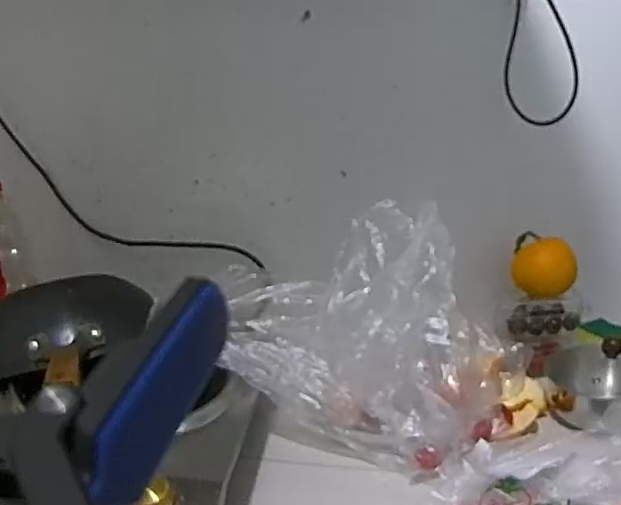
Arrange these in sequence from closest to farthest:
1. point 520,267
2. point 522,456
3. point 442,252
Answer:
point 522,456 → point 442,252 → point 520,267

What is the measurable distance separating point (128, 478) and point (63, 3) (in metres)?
0.888

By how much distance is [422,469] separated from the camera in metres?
0.544

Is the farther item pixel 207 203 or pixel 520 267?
pixel 207 203

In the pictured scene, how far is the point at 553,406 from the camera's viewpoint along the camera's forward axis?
23.99 inches

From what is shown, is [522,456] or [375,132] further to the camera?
[375,132]

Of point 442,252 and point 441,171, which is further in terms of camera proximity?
point 441,171

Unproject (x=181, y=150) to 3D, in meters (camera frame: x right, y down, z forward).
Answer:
(-0.200, -0.147, 0.811)

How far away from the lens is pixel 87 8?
30.22 inches

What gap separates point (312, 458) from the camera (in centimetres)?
59.9

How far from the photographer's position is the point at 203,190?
82.3 cm

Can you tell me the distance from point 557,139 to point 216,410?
650 mm

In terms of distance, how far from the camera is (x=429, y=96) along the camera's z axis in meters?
0.786

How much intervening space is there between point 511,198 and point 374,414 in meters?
0.436

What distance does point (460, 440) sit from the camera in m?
0.553

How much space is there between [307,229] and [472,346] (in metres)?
0.333

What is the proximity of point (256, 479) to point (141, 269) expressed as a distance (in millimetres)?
408

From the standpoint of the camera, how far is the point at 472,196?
0.817 m

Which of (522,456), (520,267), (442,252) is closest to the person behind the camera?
(522,456)

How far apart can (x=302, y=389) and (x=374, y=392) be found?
0.085 m

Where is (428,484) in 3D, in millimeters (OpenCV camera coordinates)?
(109, 249, 533)

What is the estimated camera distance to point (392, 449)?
56.8 centimetres

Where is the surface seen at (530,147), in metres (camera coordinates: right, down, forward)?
(0.346, -0.162, 0.798)
